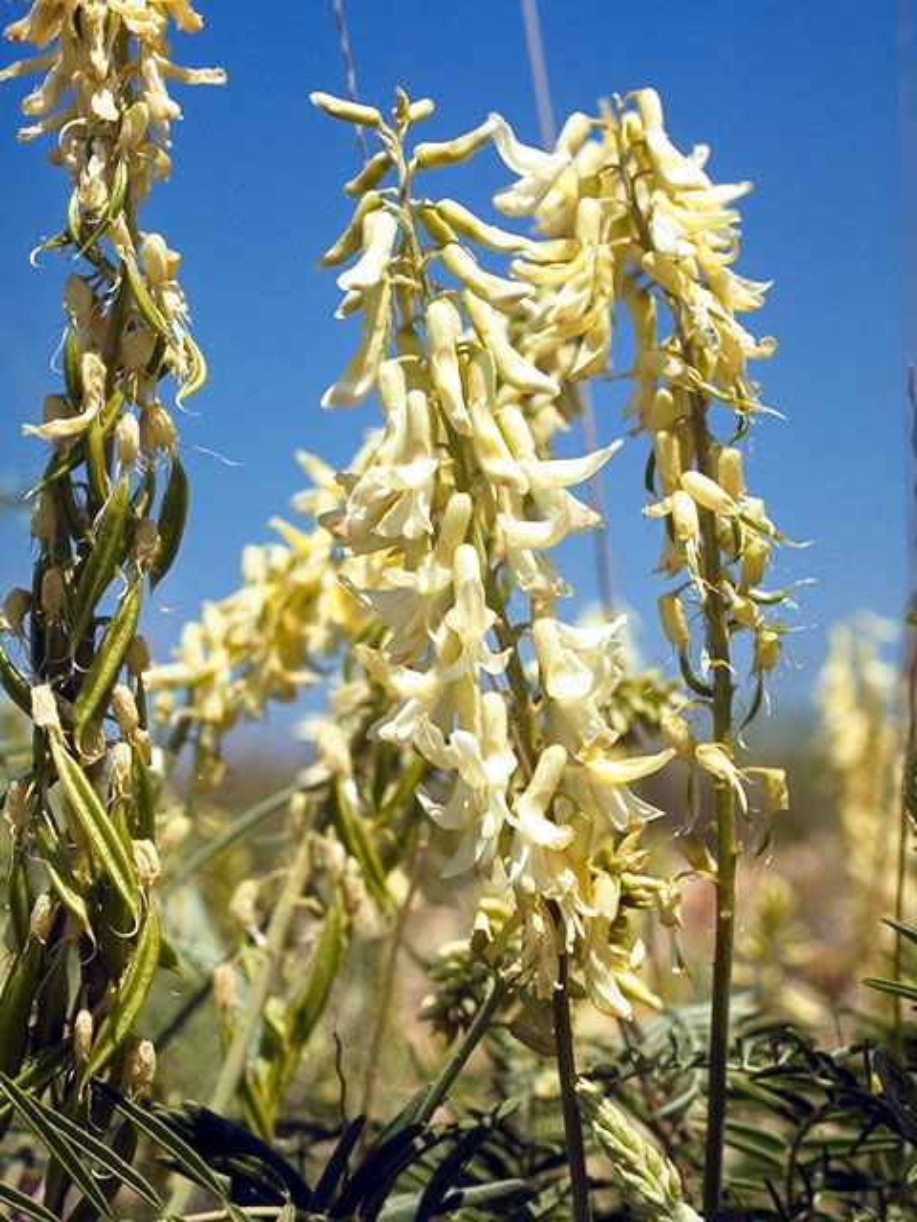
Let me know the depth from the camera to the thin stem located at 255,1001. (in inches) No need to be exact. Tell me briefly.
Estimated at 17 inches.
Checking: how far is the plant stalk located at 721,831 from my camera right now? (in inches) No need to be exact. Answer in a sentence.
Its depth is about 13 inches.
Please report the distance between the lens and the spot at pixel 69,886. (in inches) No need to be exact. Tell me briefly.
Approximately 12 inches.
